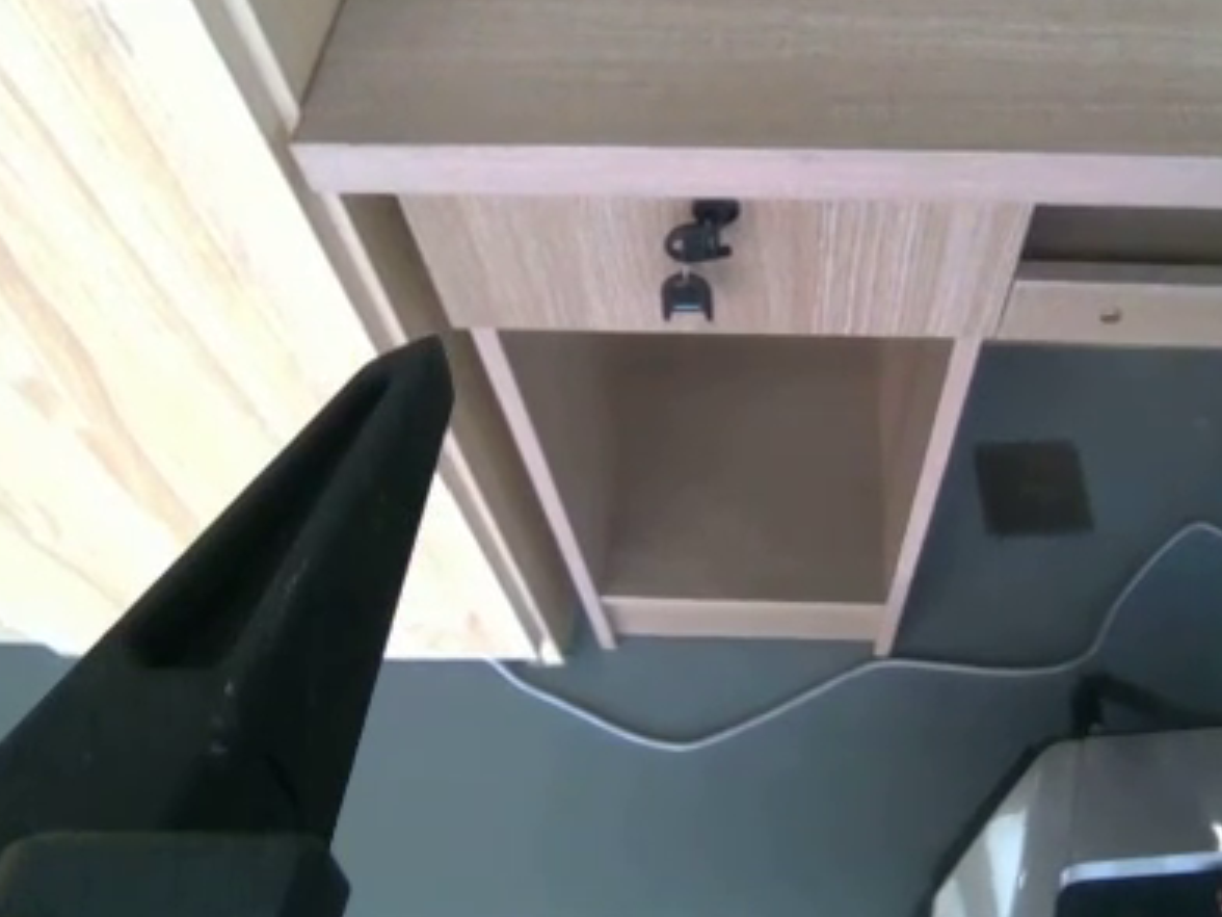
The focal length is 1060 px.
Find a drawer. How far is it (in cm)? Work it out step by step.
Location: (543, 263)
Edges: (427, 263), (1010, 269)
Apparent span = sqrt((1010 - 427)**2 + (269 - 263)**2) = 583 px
True span ~ 29.7 cm
Depth = focal length * true span / apparent span = 1060 * 29.7 / 583 = 54.0 cm
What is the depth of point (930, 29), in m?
0.494
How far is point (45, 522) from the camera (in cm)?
78.2
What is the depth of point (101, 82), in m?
0.432
